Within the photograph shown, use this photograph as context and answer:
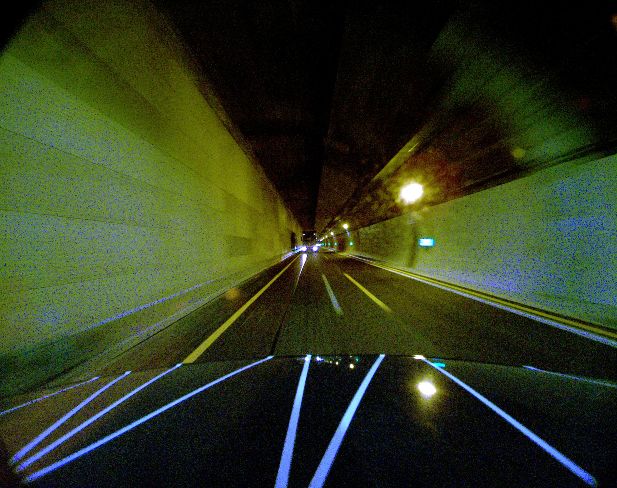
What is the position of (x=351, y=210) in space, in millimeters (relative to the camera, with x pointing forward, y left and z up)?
(21950, -4202, 3620)

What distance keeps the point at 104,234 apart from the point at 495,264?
385 inches

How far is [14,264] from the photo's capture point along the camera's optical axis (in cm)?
273

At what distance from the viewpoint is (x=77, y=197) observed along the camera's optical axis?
351 cm

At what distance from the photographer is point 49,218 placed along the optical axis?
312 centimetres

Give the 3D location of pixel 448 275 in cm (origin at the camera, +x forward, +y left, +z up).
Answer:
(854, -548, -114)

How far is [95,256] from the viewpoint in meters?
3.74

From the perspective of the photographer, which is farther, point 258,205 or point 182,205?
point 258,205

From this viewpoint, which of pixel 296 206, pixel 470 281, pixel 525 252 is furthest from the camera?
pixel 296 206

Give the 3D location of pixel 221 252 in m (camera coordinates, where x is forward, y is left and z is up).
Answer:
(8.98, 3.67, -0.25)

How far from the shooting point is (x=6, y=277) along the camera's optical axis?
264 cm

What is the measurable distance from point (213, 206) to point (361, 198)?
36.1ft

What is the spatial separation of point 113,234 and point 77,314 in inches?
57.7

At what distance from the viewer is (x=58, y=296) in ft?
10.4

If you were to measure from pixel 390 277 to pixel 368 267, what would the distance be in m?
4.15

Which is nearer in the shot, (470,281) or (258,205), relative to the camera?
(470,281)

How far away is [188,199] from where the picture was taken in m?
6.76

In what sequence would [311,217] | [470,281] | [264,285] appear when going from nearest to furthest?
[470,281] → [264,285] → [311,217]

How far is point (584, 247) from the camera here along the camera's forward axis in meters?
4.76

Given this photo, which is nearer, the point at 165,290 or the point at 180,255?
the point at 165,290

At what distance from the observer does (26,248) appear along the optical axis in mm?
2842

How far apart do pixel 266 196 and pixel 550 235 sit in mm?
17448

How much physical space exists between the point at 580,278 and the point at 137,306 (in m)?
9.59
